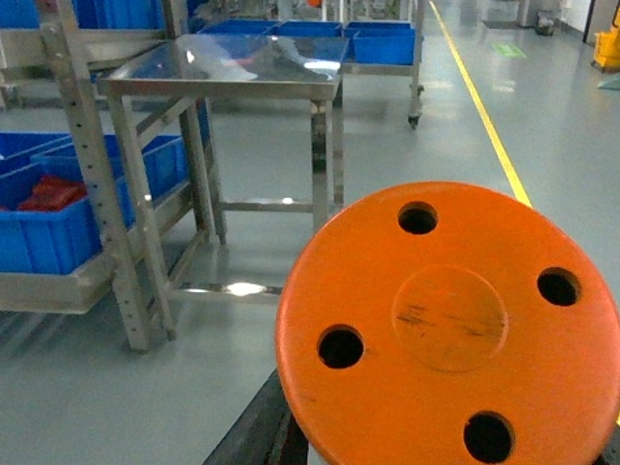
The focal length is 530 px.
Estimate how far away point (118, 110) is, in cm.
120.2
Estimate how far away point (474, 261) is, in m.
0.066
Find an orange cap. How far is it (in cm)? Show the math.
Position in the image: (451, 345)
Edge pixels: (287, 284), (617, 417)
Span in pixels = √((617 - 287)² + (417 - 284)²) = 356 px
Actual span ≈ 4.5 cm
Distance from the camera = focal length · actual span / span in pixels = 530 · 4.5 / 356 = 6.7 cm
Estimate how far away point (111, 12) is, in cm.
141.0
